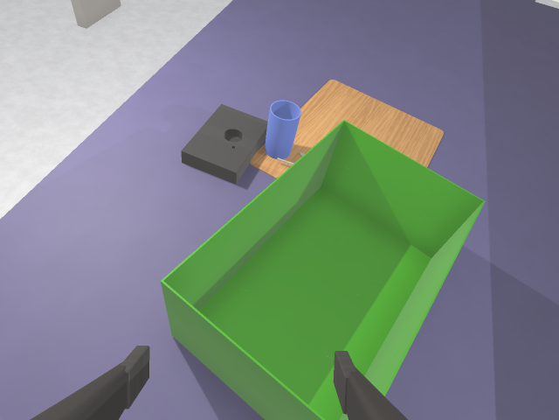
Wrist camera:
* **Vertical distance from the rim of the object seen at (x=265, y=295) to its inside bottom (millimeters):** 146 millimetres
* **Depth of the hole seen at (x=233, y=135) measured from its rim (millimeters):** 16 millimetres
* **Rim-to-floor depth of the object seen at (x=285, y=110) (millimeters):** 89 millimetres
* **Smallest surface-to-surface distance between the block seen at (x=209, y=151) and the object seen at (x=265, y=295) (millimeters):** 110 millimetres
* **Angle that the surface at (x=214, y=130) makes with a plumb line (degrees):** 90°
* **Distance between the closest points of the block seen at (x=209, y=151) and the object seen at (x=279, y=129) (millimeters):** 7 millimetres
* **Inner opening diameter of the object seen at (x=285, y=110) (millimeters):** 49 millimetres
